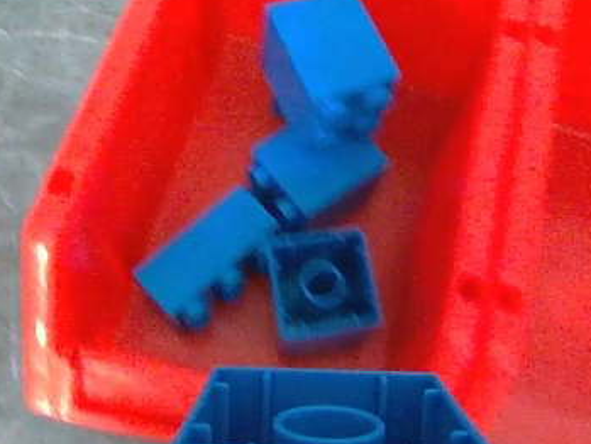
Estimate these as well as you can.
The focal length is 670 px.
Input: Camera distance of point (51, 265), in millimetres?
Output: approx. 178mm
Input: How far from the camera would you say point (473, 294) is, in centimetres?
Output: approx. 17.6cm
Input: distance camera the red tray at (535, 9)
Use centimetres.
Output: approx. 21.2cm
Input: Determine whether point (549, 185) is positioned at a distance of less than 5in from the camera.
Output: no
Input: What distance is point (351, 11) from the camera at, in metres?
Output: approx. 0.223m
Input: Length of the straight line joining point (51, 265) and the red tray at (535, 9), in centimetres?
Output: approx. 16.6cm
